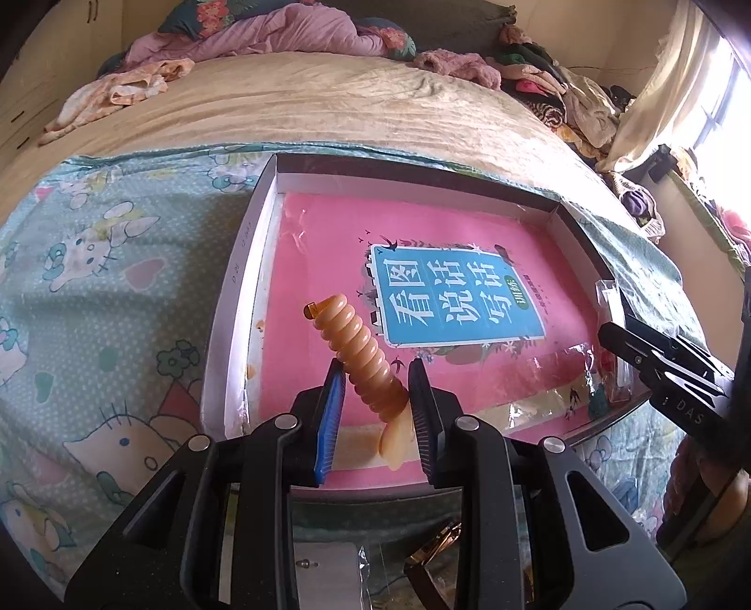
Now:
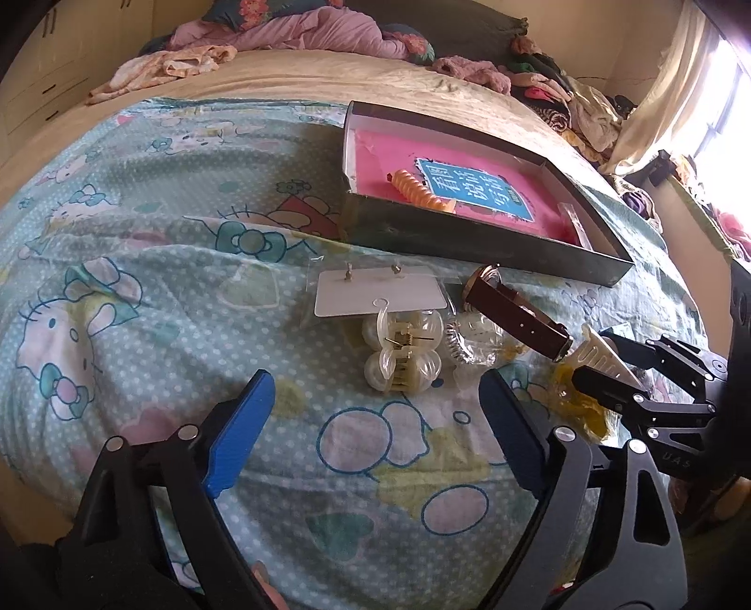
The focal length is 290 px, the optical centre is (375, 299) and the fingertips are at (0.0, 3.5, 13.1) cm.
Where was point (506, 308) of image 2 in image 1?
out of view
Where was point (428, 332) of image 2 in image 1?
out of view
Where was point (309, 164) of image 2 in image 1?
[195, 310]
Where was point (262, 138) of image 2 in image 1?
[149, 247]
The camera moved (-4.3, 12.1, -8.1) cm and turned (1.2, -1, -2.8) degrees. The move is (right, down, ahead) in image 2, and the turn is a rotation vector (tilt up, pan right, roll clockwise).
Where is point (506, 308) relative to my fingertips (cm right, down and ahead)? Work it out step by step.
Match in image 1: out of view, so can't triangulate
Estimated depth ≈ 13.6 cm
Right of the camera ≈ 6.6 cm
Down from the camera ≈ 0.5 cm
From the fingertips = (right, down, depth) - fingertips = (6.6, 0.5, 13.6) - (0.0, 3.5, 13.1) = (6.6, -3.0, 0.5) cm
Between the fingers? no
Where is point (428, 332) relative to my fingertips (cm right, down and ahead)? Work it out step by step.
Match in image 1: out of view, so can't triangulate
Estimated depth ≈ 13.1 cm
Right of the camera = (x - centre x) * depth / focal length = (428 - 375) * 13.1 / 290 = 2.4 cm
Down from the camera = (y - centre y) * depth / focal length = (332 - 299) * 13.1 / 290 = 1.5 cm
From the fingertips = (right, down, depth) - fingertips = (2.4, 1.5, 13.1) - (0.0, 3.5, 13.1) = (2.4, -2.0, 0.0) cm
Between the fingers? no
